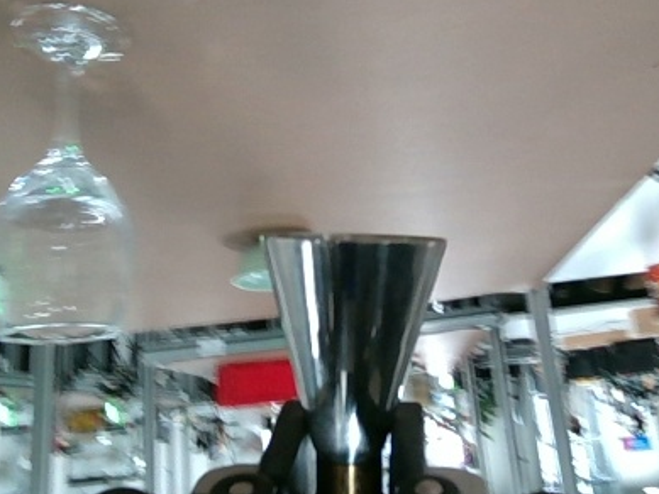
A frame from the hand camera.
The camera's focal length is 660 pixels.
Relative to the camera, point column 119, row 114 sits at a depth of 21.6 in.
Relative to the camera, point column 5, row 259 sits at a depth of 15.5 in.
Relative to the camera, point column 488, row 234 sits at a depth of 40.2 in.
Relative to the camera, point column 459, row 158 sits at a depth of 27.6 in.
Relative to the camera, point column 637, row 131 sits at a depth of 26.1 in.
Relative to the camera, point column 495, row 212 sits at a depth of 35.8 in.
